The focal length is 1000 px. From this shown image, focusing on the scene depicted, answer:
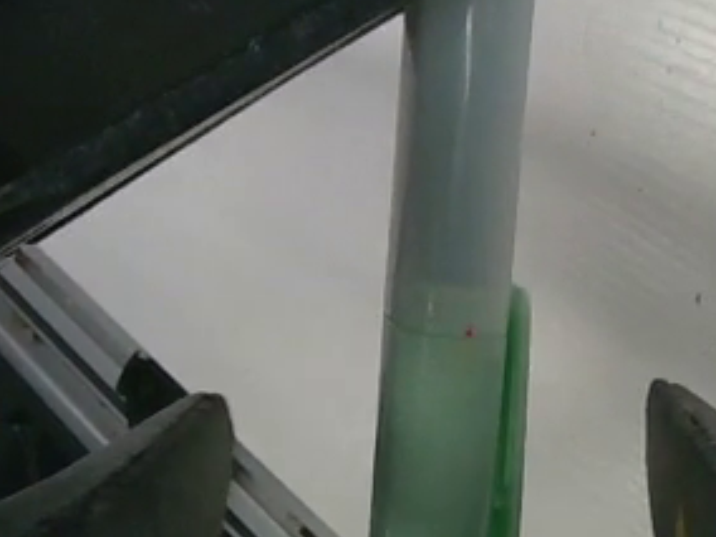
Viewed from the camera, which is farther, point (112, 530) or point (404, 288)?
point (404, 288)

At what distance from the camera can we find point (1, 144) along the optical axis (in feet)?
0.30

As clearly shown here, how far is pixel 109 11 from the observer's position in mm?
98

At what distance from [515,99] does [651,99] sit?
0.17 metres

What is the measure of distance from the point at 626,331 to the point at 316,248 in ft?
0.41

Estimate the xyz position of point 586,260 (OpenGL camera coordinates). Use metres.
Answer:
(0.068, 0.002, -0.289)

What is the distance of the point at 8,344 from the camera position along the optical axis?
474mm

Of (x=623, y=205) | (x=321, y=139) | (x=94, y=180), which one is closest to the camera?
(x=94, y=180)

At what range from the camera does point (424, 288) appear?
126 millimetres

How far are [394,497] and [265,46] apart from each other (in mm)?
59

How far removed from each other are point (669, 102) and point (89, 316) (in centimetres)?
27.3

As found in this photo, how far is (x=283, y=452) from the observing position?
14.20 inches

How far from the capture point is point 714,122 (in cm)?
26.7

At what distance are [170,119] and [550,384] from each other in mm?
217

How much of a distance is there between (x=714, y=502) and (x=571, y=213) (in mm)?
197

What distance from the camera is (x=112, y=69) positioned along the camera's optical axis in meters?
0.10

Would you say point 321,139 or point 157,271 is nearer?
point 321,139

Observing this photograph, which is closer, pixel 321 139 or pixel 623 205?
pixel 623 205

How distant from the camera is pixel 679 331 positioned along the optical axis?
0.27m

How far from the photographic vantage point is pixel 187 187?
405 mm

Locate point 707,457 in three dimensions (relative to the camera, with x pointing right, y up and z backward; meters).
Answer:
(0.039, -0.021, -0.108)

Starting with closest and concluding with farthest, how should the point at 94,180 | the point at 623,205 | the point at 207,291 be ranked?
1. the point at 94,180
2. the point at 623,205
3. the point at 207,291

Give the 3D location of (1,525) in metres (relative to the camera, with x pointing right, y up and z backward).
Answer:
(-0.034, -0.024, -0.098)
